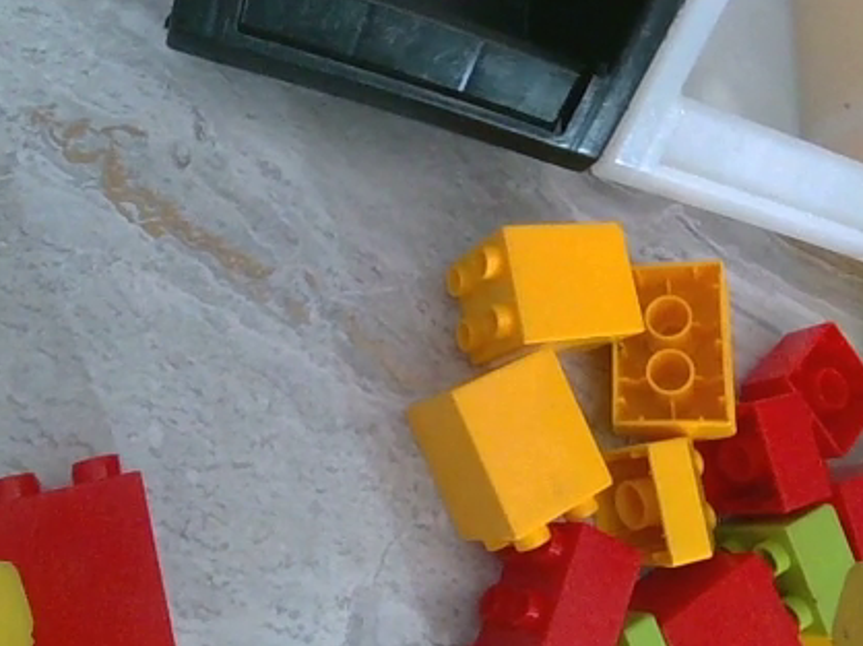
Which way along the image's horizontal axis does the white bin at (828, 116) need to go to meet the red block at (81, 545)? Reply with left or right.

left

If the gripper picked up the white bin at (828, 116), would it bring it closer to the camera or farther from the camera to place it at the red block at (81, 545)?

closer

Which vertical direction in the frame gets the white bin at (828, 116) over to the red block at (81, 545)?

down

